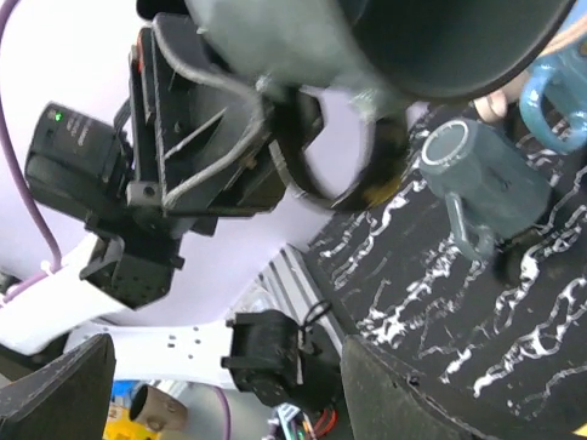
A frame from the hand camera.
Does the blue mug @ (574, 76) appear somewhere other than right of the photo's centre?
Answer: No
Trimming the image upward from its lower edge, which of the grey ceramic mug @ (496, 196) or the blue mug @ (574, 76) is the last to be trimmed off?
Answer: The blue mug
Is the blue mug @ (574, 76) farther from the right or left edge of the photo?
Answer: Left
